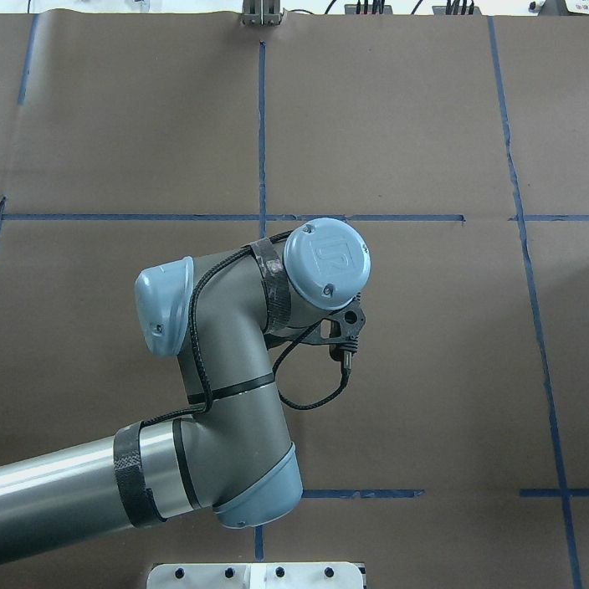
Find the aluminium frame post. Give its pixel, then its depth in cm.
(260, 5), 99.1 cm
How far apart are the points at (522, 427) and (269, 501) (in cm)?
47.6
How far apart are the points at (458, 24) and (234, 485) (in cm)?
91.7
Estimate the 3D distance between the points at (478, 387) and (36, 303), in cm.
63.8
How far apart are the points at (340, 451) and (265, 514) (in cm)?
34.2
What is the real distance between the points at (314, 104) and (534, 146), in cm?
36.2
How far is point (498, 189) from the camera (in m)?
0.924
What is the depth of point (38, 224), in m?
0.891
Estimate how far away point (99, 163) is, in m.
0.931
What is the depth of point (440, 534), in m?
0.741
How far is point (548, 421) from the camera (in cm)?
79.2
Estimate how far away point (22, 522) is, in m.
0.442
